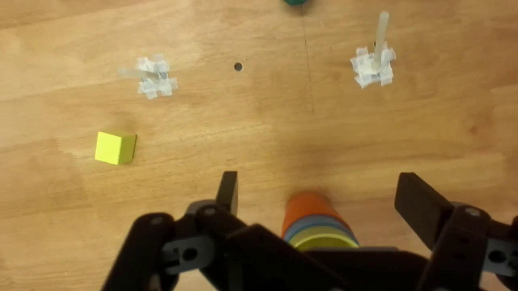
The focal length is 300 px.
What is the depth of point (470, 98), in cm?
34.1
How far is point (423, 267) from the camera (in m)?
0.084
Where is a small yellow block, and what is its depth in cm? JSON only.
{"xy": [115, 144], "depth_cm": 34.1}
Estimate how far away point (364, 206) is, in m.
0.375
